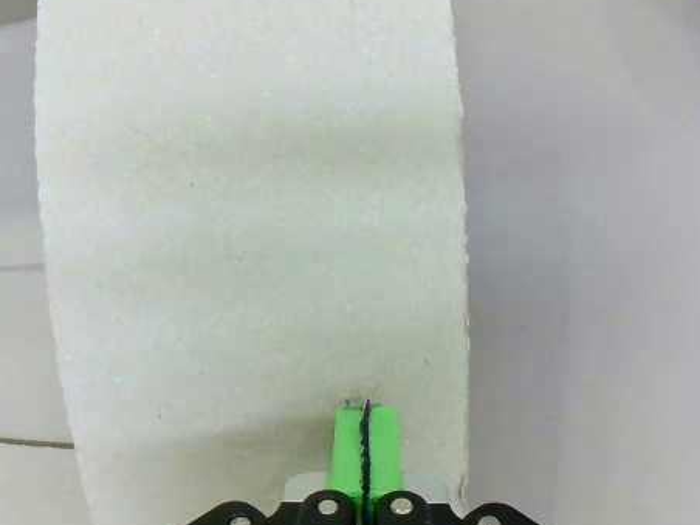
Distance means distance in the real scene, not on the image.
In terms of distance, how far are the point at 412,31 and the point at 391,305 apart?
6.8 cm

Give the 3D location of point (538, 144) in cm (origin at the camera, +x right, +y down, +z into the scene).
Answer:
(8.5, -5.4, 24.0)

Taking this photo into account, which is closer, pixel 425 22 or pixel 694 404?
pixel 425 22

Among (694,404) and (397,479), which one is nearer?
(397,479)

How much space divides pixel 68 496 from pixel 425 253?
243mm

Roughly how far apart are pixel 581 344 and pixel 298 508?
19.3cm

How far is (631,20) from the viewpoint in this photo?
0.768ft

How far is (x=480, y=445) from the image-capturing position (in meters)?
0.254

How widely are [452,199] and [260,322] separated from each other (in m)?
0.056

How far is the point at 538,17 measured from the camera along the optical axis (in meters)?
0.234

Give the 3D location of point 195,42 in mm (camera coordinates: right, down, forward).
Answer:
(-38, -55, 129)

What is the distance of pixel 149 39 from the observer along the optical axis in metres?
0.129

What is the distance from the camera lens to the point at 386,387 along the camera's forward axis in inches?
5.48

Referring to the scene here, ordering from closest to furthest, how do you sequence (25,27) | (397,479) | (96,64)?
(397,479)
(96,64)
(25,27)

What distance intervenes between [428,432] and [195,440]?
62 millimetres

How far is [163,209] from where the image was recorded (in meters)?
0.134

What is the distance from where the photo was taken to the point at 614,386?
25.2 centimetres

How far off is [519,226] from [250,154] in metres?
0.150

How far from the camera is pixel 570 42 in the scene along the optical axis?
0.235 metres

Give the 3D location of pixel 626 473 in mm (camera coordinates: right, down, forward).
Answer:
(147, 109, 256)

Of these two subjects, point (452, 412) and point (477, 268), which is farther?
point (477, 268)

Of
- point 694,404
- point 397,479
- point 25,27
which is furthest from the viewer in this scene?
point 694,404

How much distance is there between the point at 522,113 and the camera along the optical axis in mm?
239
